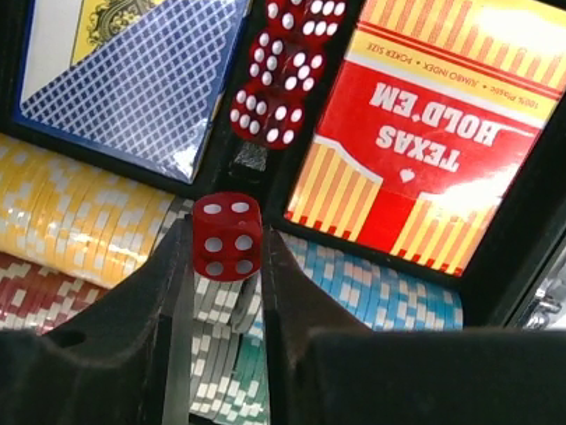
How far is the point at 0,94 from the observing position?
174 mm

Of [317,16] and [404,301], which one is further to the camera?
[404,301]

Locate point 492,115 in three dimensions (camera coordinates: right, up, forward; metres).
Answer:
(0.063, 0.030, 0.166)

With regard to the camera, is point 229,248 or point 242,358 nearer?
point 229,248

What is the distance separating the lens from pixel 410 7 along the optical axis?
0.505ft

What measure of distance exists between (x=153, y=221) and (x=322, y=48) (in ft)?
0.25

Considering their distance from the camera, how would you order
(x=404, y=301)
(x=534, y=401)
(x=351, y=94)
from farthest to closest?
(x=404, y=301)
(x=351, y=94)
(x=534, y=401)

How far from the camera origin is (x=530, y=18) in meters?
0.15

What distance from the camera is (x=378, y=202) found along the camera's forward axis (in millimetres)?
181

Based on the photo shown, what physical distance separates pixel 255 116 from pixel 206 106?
16mm

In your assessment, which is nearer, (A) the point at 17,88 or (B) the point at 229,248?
(B) the point at 229,248

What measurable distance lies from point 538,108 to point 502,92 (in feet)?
0.04

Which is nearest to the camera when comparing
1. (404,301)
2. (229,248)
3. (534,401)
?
(534,401)

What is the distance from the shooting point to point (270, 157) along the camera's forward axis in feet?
0.60

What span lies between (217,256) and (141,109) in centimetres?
6.0

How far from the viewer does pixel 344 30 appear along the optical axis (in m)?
0.17

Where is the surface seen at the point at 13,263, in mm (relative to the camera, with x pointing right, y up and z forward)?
(-98, -19, 197)

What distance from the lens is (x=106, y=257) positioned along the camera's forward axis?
0.582 ft

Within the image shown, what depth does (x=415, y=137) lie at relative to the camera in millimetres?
171

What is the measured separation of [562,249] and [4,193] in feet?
0.59

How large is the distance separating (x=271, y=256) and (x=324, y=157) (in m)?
0.06

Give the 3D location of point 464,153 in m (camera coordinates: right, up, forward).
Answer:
(0.057, 0.019, 0.172)

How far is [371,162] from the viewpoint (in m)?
0.18
